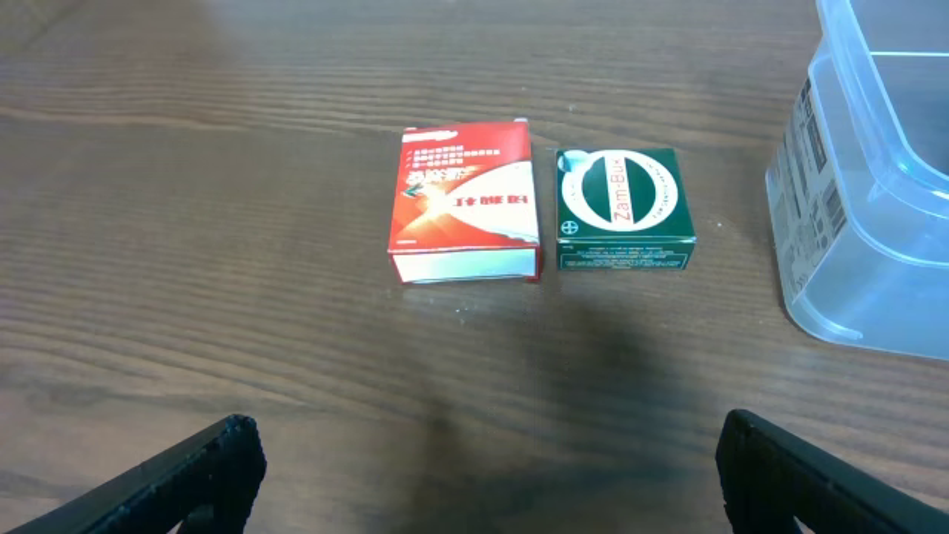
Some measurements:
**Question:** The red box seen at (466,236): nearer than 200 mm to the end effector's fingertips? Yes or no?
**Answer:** Yes

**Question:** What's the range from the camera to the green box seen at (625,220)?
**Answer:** 226 mm

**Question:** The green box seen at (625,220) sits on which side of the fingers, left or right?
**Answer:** Right

